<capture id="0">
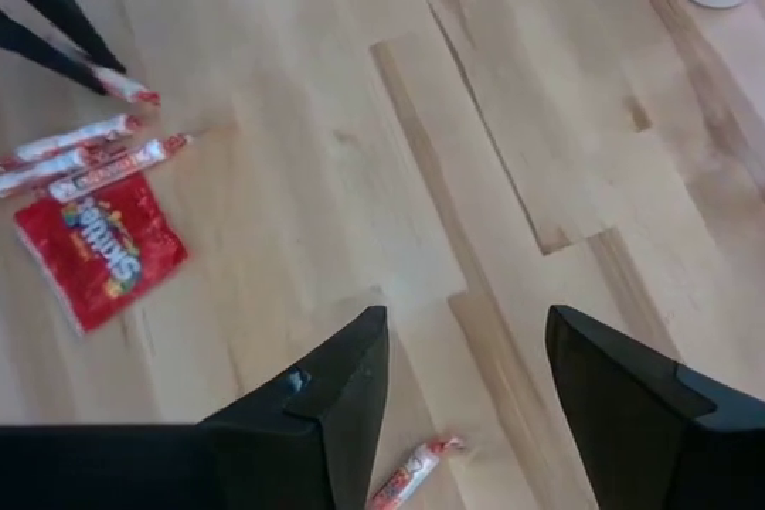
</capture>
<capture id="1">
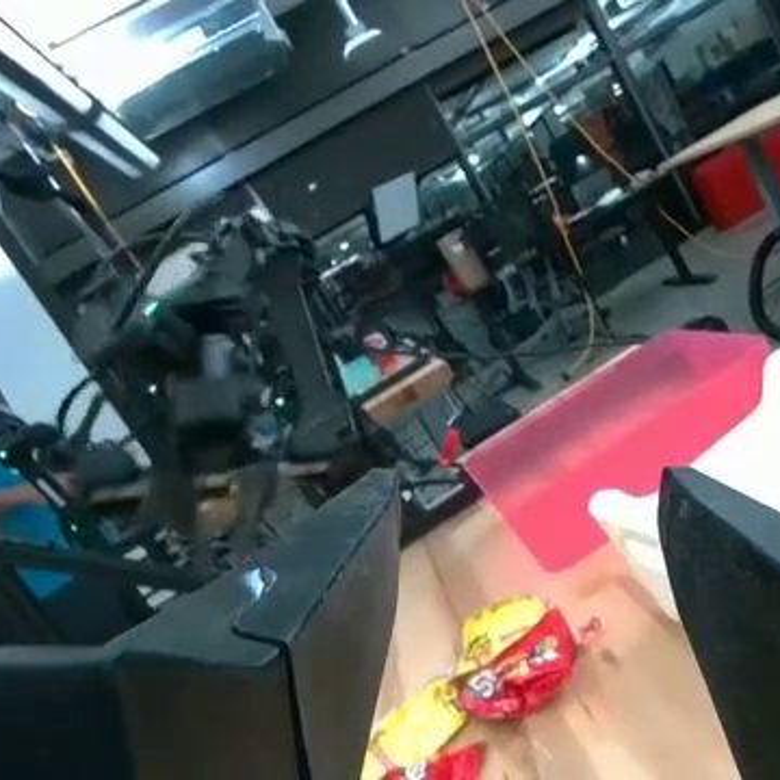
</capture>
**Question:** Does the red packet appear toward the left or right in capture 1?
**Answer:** Right

